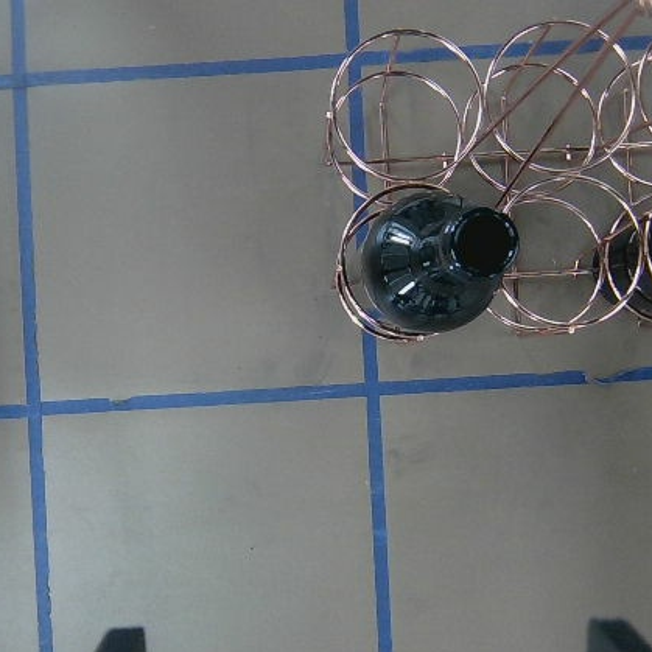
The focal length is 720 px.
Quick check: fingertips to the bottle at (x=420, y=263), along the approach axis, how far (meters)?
approximately 0.185 meters

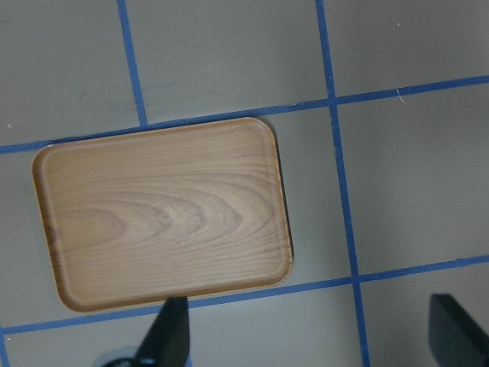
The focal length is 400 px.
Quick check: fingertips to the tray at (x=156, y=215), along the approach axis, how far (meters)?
approximately 0.355 meters

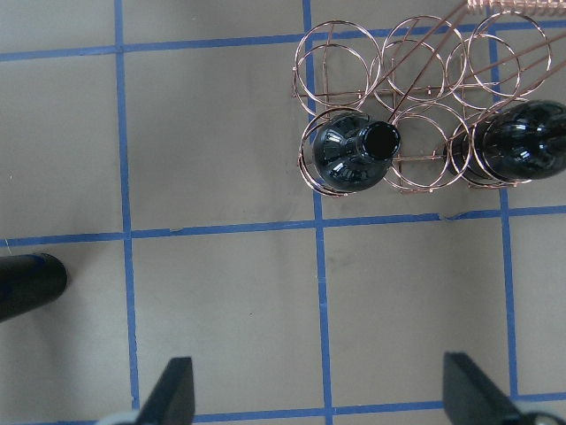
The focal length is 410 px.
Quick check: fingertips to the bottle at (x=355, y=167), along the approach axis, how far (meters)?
approximately 0.190 meters

